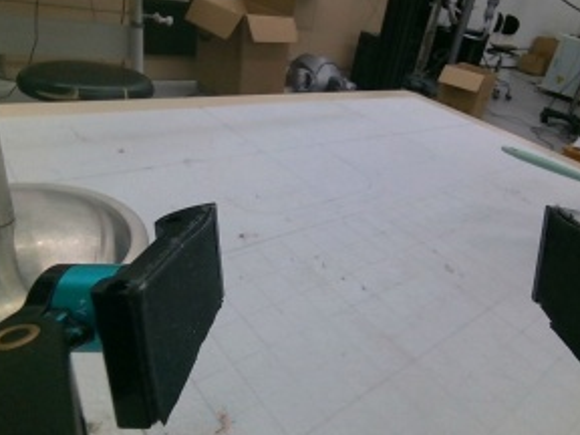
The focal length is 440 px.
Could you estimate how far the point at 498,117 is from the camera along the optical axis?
126.05 inches

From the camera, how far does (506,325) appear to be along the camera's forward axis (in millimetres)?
258

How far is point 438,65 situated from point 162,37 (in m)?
2.271

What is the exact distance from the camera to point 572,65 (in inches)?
140.11

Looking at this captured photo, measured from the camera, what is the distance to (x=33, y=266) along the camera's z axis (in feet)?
0.795

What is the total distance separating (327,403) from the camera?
0.199 m

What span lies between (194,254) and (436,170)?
0.418 meters

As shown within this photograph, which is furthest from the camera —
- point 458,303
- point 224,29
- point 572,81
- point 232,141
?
point 572,81

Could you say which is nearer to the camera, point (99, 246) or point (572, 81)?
point (99, 246)

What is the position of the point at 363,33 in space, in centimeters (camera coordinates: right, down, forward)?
(55.0, -137.0, 317.7)

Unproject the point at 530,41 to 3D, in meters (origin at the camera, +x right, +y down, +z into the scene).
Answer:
(2.512, -1.844, 4.270)

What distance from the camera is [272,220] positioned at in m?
0.327

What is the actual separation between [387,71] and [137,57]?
109.8cm

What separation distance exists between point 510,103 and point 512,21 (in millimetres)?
697

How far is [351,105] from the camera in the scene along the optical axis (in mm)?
621

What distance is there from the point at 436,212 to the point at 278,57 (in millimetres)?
2108

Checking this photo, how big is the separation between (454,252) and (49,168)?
1.022 feet

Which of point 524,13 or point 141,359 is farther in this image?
point 524,13

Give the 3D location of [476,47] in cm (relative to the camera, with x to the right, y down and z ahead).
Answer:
(155.3, -142.1, 346.4)

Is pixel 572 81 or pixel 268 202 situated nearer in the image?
pixel 268 202

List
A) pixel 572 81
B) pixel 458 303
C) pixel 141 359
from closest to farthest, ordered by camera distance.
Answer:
pixel 141 359
pixel 458 303
pixel 572 81

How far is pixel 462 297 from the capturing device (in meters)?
0.277

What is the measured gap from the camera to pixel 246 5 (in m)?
2.473
